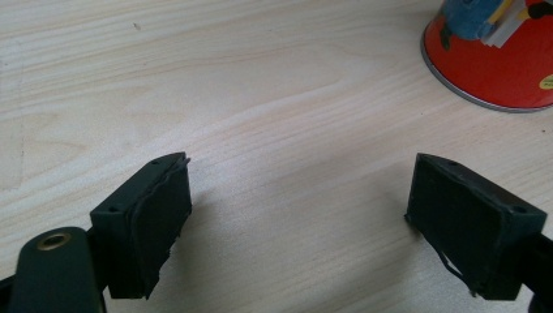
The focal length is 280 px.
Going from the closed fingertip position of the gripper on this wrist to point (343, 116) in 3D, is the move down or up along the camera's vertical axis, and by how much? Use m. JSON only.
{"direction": "up", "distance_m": 0.025}

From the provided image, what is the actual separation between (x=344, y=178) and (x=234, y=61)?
0.253 feet

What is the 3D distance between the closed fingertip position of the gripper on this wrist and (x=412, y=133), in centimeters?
5.1

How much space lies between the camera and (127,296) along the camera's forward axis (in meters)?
0.06

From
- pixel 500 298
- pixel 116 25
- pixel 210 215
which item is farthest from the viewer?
pixel 116 25

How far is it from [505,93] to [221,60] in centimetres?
12.6

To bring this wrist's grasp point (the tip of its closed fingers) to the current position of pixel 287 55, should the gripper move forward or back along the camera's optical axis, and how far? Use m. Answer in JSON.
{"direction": "forward", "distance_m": 0.026}

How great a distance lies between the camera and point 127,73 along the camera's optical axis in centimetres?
13.3

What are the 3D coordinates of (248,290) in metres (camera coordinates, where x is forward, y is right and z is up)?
(0.089, -0.009, -0.042)

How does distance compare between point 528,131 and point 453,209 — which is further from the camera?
point 528,131

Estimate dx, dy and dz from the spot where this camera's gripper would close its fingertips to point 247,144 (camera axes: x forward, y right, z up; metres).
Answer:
(0.001, -0.022, 0.013)

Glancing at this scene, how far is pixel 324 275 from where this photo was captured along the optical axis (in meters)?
0.09

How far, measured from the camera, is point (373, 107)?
0.409 feet

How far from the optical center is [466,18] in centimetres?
11.0

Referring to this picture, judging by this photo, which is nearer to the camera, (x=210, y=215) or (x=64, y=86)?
(x=210, y=215)

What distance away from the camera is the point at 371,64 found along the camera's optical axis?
13.7 centimetres

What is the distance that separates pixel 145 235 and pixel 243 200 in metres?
0.04

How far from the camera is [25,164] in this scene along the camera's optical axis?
109mm

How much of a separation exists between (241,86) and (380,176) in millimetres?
72

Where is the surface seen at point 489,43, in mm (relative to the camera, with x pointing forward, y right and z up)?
(107, 81, 43)

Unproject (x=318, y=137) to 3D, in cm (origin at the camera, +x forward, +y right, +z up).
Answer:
(11.7, 1.7, 0.8)

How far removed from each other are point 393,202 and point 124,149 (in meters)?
0.11

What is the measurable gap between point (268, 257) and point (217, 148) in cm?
4.7

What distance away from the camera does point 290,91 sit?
12.9 centimetres

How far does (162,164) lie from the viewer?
0.258 ft

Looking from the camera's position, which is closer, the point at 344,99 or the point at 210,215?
the point at 210,215

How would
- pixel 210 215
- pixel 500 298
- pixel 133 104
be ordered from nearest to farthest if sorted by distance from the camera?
pixel 500 298, pixel 210 215, pixel 133 104
